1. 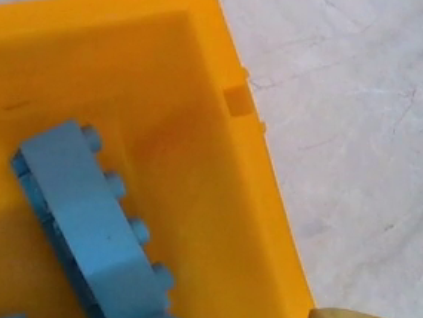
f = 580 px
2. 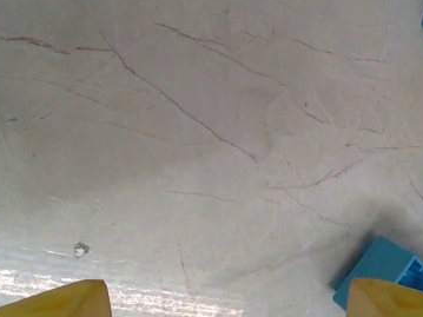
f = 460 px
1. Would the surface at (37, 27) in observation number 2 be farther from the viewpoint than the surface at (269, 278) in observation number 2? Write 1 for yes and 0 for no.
0
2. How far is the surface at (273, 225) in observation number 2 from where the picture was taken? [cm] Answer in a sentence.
Relative to the camera, the surface at (273, 225) in observation number 2 sits at a depth of 16.7cm.
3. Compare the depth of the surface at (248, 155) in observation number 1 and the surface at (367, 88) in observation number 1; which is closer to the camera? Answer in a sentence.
Looking at the surface at (248, 155) in observation number 1 and the surface at (367, 88) in observation number 1, what sits nearer the lens is the surface at (248, 155) in observation number 1.
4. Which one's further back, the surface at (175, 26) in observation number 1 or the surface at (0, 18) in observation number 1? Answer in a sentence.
In terms of distance to the camera, between the surface at (175, 26) in observation number 1 and the surface at (0, 18) in observation number 1 the larger belongs to the surface at (175, 26) in observation number 1.
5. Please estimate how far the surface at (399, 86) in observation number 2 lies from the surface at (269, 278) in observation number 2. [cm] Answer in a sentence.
The direct distance between the surface at (399, 86) in observation number 2 and the surface at (269, 278) in observation number 2 works out to 8.8cm.
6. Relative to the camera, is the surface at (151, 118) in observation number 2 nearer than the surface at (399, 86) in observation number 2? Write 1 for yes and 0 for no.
1
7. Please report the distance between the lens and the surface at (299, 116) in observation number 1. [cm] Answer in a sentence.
From where the picture was taken, the surface at (299, 116) in observation number 1 is about 24.4cm away.
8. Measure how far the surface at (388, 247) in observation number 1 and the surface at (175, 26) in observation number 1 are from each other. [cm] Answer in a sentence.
Between the surface at (388, 247) in observation number 1 and the surface at (175, 26) in observation number 1, the distance is 14.5cm.
